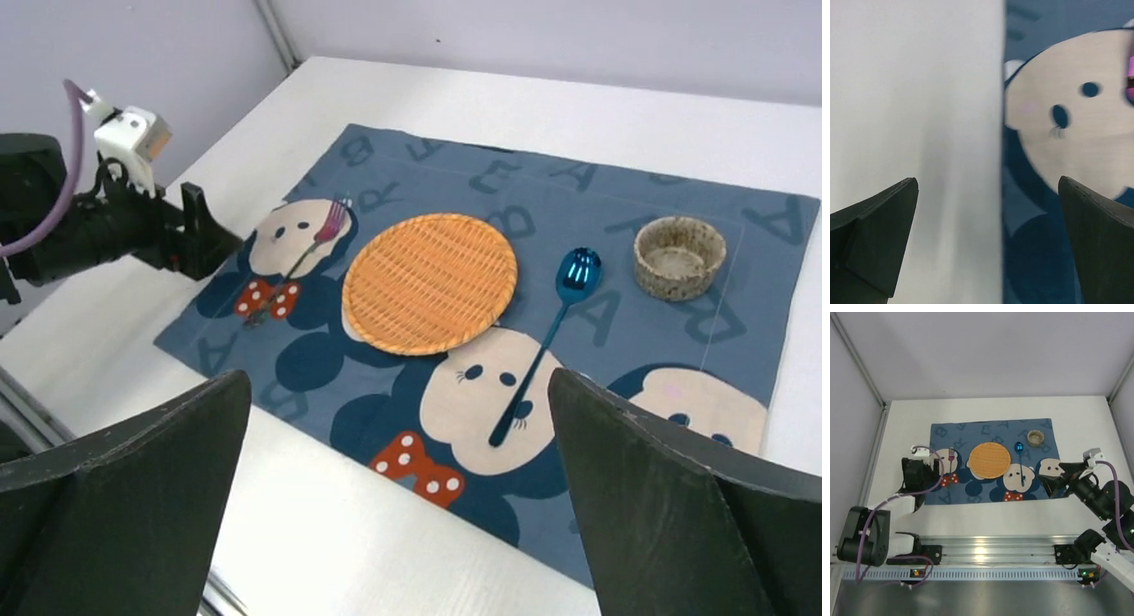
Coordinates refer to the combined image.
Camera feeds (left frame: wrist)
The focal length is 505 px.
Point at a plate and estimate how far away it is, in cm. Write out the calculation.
Location: (430, 281)
Opposite edges: (343, 284), (515, 284)
Size in pixels = 515 - 343 = 172 px
True size ≈ 17.9 cm
Depth = focal length · true size / size in pixels = 505 · 17.9 / 172 = 52.6 cm
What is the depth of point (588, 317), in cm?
45.6
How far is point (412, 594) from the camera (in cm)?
36.2
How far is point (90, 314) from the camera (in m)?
0.643
